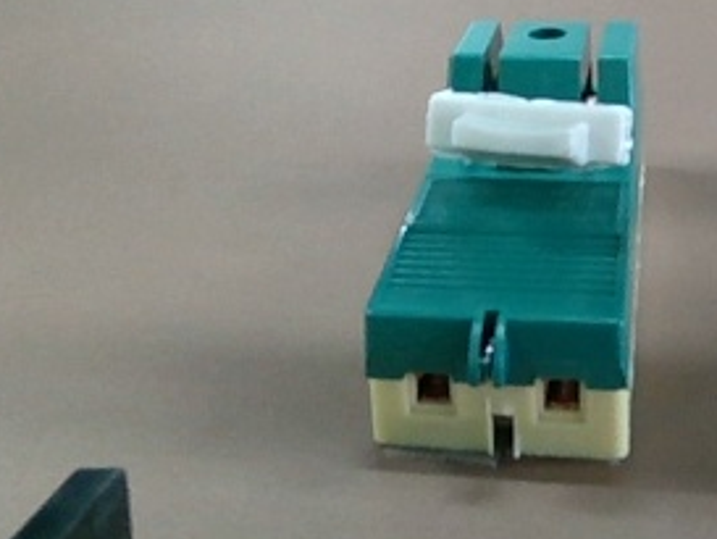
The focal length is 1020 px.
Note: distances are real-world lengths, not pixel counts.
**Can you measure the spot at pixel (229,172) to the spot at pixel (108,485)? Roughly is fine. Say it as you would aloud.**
One hundred fifty millimetres.

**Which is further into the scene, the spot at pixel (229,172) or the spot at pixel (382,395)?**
The spot at pixel (229,172).

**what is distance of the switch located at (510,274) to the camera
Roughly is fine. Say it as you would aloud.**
One hundred seventy-four millimetres.

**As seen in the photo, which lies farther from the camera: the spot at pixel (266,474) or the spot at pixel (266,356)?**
The spot at pixel (266,356).

